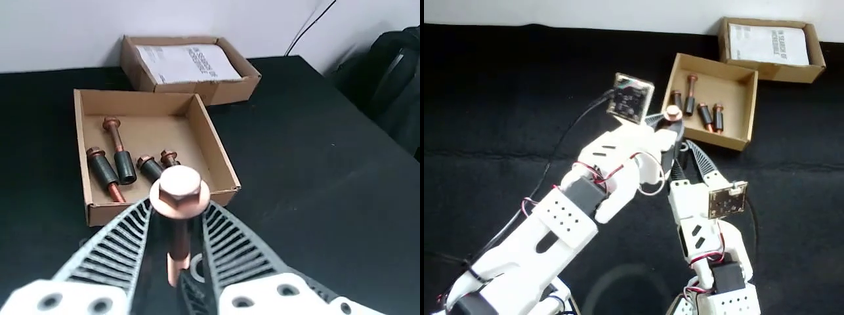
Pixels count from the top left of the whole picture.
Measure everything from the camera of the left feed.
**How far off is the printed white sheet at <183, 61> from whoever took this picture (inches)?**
Depth: 17.4 inches.

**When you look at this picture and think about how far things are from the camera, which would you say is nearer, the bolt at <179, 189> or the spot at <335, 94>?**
The bolt at <179, 189> is closer to the camera.

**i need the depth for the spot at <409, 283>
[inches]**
The depth is 14.4 inches.

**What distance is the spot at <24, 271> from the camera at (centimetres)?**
I'd say 24.3 centimetres.

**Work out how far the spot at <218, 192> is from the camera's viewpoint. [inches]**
About 12.5 inches from the camera.

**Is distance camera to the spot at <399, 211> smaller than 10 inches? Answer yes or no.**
no

